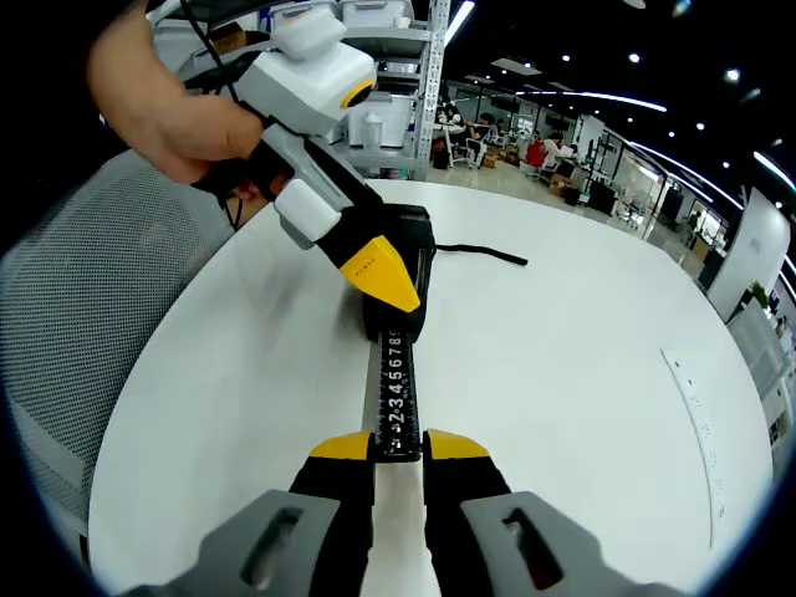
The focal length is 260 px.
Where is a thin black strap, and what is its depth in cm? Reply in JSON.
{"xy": [443, 248], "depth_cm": 29.4}
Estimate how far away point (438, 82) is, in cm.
65.6
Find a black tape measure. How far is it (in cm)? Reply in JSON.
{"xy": [399, 442], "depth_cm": 11.5}
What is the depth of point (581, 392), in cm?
16.7
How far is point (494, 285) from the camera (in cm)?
25.7
